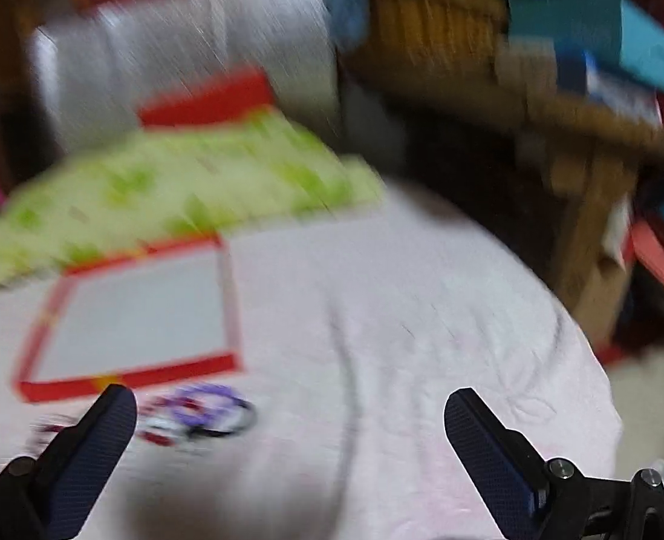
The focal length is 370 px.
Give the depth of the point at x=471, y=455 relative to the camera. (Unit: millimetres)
88 millimetres.

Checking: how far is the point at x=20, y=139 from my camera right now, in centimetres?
84.1 centimetres.

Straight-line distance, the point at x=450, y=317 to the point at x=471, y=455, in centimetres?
31.7 centimetres.

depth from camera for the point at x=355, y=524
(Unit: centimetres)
21.3 centimetres.

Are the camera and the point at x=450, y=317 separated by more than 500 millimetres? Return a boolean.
False

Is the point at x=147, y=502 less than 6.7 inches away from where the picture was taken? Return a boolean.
False

